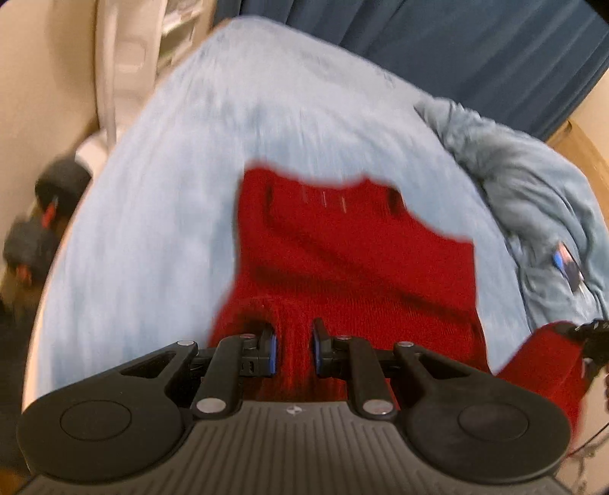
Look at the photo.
| camera range to the spot at pixel (388,305) | 39 centimeters |
| camera range to the spot at pixel (211,152) | 43 centimeters |
| camera range to the spot at pixel (334,147) | 58 centimeters |
| camera range to the spot at pixel (353,324) | 35 centimeters |
| camera range to the spot at pixel (202,272) | 33 centimeters |
| camera range to the spot at pixel (324,414) | 6 centimeters |
| the spot at pixel (353,324) → the spot at pixel (202,272) length | 20 centimeters |
